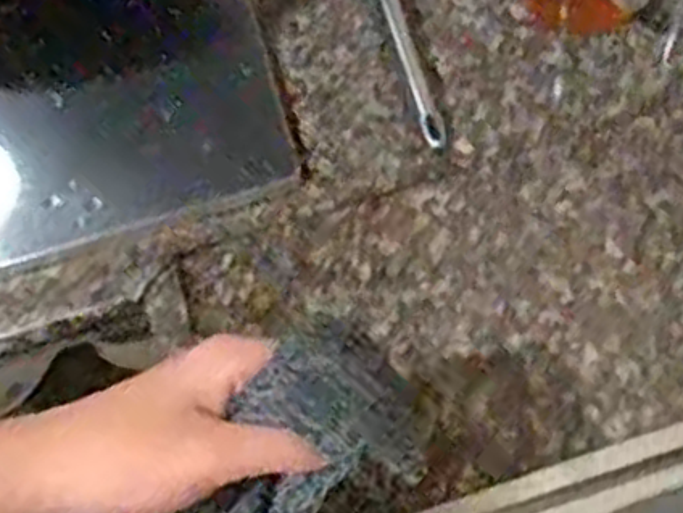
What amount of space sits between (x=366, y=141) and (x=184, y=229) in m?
0.127

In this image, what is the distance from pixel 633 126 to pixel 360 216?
0.185 metres

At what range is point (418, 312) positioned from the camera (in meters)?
0.621

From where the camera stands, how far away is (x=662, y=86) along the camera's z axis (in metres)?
0.675

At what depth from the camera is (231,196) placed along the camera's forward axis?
671mm

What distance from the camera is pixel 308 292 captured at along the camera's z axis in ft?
2.090

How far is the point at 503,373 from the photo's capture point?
60.0 centimetres

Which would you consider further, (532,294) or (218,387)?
(532,294)

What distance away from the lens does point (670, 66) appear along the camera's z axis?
0.680 m

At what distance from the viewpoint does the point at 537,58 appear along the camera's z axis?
27.63 inches

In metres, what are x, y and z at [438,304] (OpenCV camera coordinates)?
(0.057, 0.028, 0.623)

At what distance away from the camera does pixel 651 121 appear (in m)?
0.663

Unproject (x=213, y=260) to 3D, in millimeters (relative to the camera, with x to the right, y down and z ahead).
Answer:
(-77, 2, 656)

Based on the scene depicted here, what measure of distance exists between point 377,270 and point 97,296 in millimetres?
171

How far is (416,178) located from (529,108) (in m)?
0.090

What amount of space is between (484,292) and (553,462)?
106 mm

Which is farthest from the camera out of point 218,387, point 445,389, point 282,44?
point 282,44

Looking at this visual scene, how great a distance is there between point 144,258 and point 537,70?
282 mm

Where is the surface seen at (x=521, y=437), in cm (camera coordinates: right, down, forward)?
(9.8, 9.8, 58.1)

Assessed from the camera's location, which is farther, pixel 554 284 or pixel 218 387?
pixel 554 284

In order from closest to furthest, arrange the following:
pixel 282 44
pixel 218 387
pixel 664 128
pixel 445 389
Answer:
pixel 218 387
pixel 445 389
pixel 664 128
pixel 282 44

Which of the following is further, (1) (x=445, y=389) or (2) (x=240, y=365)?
(1) (x=445, y=389)

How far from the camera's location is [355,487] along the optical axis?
572 mm
